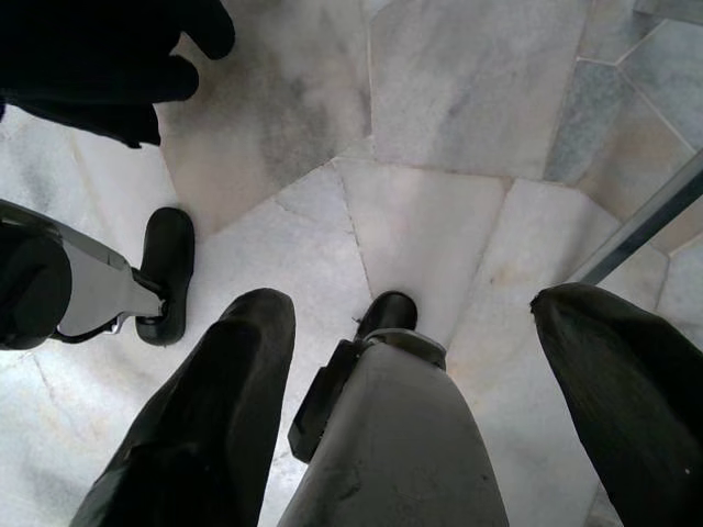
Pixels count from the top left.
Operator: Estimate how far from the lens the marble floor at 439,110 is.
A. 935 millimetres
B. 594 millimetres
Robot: B
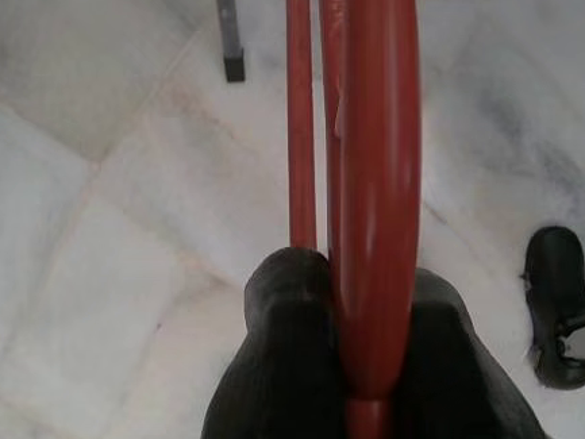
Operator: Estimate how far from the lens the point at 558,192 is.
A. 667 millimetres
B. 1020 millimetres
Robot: A
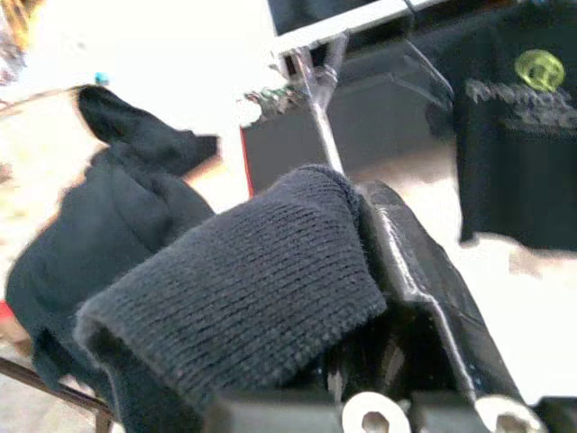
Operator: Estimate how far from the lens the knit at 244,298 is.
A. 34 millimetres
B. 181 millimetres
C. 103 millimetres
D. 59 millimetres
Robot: D
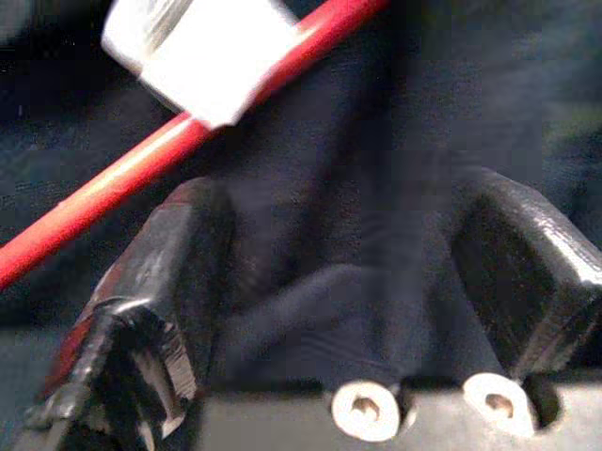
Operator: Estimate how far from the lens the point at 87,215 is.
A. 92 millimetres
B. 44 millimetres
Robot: A
